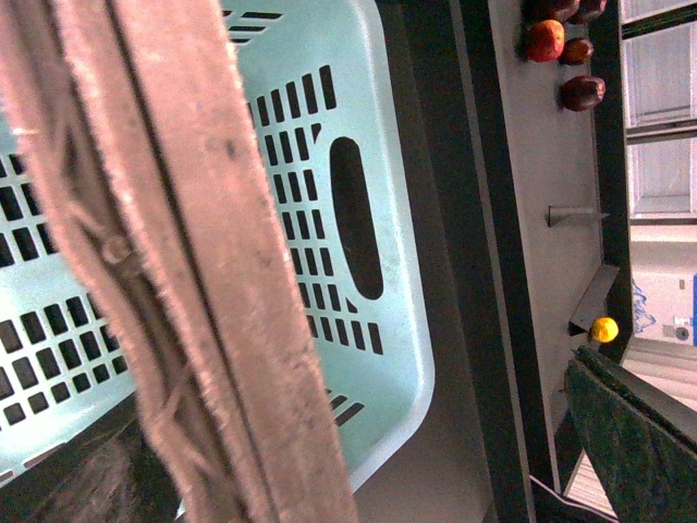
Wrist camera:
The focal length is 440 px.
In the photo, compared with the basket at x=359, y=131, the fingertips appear lower.
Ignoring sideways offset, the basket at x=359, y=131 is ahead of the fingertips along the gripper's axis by 18.7 centimeters.
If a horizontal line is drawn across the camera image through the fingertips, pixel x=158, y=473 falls below it.
